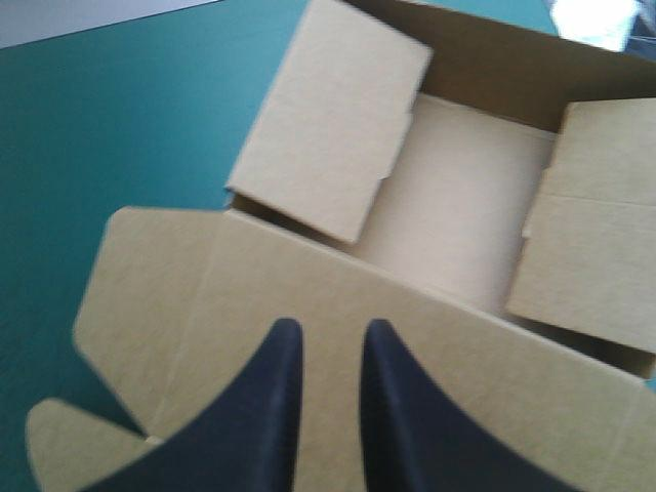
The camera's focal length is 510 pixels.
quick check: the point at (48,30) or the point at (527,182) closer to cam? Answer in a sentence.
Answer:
The nearer to the camera, of the point at (48,30) and the point at (527,182), is the point at (527,182).
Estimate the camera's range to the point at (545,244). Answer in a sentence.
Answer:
From the look of it, the point at (545,244) is 0.373 meters from the camera.
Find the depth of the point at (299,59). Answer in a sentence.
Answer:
The camera is separated from the point at (299,59) by 0.390 meters.
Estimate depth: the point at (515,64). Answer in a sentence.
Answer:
Relative to the camera, the point at (515,64) sits at a depth of 0.404 meters.
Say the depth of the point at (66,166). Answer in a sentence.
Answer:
The camera sees the point at (66,166) at a depth of 0.507 meters.
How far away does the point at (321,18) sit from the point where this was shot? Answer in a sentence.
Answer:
In this image, the depth of the point at (321,18) is roughly 0.400 meters.
